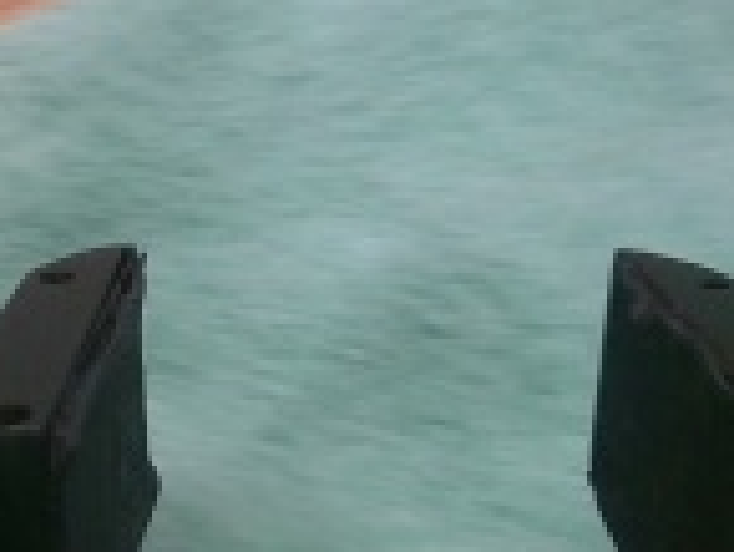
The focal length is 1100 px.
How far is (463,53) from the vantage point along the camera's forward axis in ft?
0.599

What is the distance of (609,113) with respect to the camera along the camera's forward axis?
18.2 centimetres

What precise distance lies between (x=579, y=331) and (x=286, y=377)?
0.044 meters

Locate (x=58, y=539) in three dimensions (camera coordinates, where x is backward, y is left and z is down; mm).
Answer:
(-73, 21, 18)

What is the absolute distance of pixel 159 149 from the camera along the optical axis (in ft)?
0.526

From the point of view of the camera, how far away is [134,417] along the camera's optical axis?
9.6 centimetres

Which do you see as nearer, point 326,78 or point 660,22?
point 326,78

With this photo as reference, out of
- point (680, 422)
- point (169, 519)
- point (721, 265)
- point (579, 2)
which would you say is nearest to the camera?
point (680, 422)

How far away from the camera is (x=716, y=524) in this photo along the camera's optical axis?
0.081 meters

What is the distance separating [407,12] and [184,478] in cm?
8.9

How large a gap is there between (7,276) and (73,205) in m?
0.015

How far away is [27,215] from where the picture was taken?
0.492ft

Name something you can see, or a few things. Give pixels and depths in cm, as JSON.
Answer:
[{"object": "cloth", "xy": [645, 129], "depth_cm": 18.2}]

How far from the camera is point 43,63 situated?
16.4 cm

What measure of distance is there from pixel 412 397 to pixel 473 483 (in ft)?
0.046

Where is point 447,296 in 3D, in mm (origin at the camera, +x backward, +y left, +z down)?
(-157, -11, 3)

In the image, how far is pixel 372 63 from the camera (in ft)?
0.581

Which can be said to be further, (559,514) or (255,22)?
(255,22)
